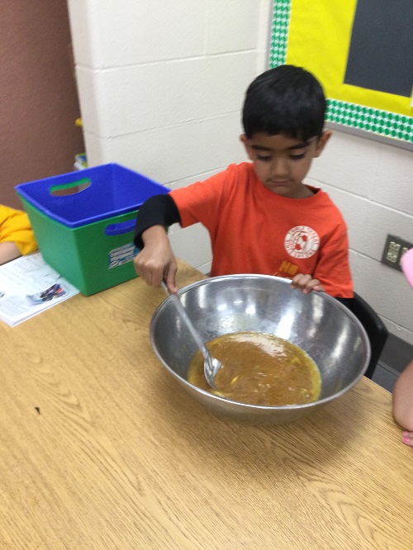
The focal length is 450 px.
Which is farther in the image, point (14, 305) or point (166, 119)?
point (166, 119)

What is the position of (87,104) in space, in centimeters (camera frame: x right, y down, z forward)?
(-34, -48, 127)

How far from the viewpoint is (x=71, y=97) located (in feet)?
5.85

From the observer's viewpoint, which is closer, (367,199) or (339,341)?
(339,341)

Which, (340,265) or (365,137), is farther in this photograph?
(365,137)

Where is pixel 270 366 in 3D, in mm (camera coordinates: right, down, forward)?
(106, 151, 747)

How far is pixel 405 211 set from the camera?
1.42 metres

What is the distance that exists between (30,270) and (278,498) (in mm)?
756

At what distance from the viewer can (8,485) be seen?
0.59m

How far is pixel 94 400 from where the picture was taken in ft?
2.35

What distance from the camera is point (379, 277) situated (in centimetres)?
157

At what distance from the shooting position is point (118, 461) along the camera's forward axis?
626 millimetres

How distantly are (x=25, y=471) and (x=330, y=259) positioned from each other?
0.69m

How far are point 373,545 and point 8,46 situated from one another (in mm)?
1796

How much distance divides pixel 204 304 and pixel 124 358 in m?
0.18

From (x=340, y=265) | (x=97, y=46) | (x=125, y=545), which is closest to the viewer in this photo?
(x=125, y=545)

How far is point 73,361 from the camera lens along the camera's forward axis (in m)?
0.79

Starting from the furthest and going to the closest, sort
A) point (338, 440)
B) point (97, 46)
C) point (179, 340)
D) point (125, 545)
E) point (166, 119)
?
point (166, 119) > point (97, 46) > point (179, 340) > point (338, 440) > point (125, 545)

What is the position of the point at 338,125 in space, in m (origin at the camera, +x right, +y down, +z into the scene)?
(0.43, -0.49, 1.47)

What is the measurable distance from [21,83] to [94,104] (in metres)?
0.62

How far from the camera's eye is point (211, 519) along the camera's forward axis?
56cm

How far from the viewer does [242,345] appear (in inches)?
31.4

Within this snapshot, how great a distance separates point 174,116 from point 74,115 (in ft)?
1.96
